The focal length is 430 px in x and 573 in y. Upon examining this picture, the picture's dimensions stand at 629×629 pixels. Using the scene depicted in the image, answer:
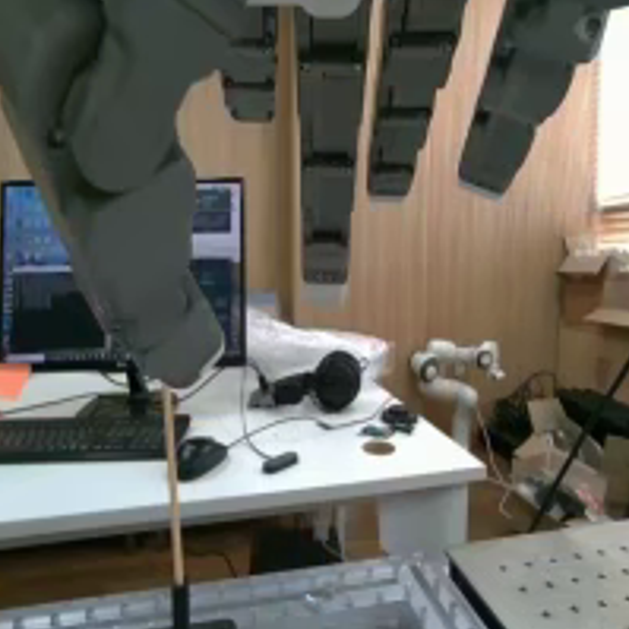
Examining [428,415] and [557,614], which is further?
[428,415]

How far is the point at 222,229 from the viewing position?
96.1cm

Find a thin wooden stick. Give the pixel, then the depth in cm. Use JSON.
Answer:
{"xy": [172, 497], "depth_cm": 26.5}

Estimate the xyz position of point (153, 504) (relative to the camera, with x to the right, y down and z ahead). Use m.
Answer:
(-0.228, 0.202, 0.605)

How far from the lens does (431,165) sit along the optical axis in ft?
8.902

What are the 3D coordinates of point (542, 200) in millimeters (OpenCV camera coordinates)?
(1543, -583, 2952)

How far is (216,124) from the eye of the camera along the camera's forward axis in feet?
8.364

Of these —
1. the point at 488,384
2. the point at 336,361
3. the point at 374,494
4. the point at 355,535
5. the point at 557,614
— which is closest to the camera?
the point at 557,614

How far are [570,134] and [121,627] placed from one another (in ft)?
11.292

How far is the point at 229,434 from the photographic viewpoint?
0.837 metres

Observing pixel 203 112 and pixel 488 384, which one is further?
pixel 488 384

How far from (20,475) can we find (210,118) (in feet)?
7.060

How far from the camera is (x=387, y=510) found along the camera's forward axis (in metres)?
0.713

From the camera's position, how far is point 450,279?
2.803 m

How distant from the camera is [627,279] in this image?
261.4 cm

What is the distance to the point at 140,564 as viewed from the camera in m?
1.811

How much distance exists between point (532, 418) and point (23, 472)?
7.907 feet

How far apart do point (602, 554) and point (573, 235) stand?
10.141 ft
